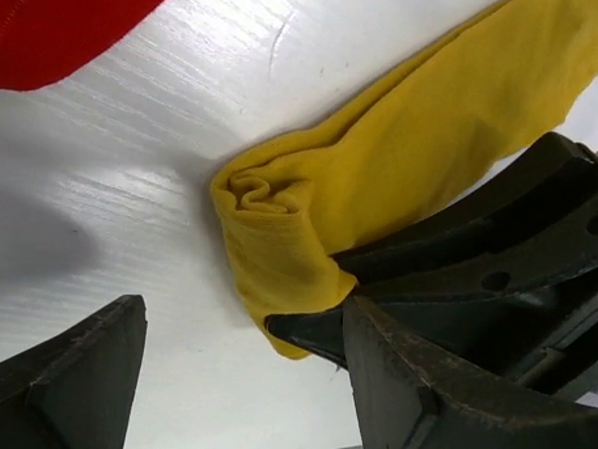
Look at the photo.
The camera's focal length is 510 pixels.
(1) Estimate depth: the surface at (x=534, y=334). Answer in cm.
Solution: 17.6 cm.
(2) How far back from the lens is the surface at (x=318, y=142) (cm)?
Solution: 17.5 cm.
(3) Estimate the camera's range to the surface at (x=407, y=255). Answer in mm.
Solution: 195 mm.
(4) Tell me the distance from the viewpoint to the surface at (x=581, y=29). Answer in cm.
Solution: 23.6 cm.
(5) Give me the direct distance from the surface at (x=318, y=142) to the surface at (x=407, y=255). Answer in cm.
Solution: 5.6 cm.
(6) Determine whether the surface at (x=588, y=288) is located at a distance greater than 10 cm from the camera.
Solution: Yes.
